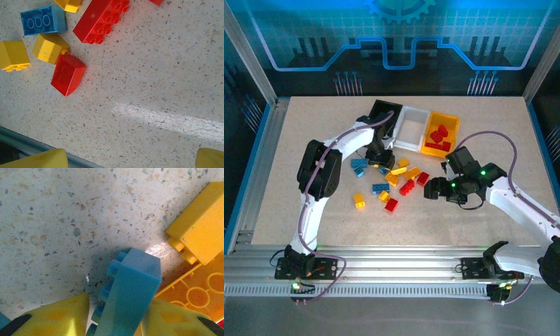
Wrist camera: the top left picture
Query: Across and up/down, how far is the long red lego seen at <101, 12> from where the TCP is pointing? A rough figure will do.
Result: 3 centimetres to the left and 7 centimetres up to line up with the long red lego seen at <101, 12>.
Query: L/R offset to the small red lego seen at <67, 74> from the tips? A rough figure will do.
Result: 8 centimetres to the left or so.
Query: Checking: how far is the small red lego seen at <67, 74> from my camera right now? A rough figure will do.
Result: 23 centimetres, roughly.
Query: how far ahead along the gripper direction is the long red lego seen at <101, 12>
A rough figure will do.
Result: 13 centimetres from the fingertips.
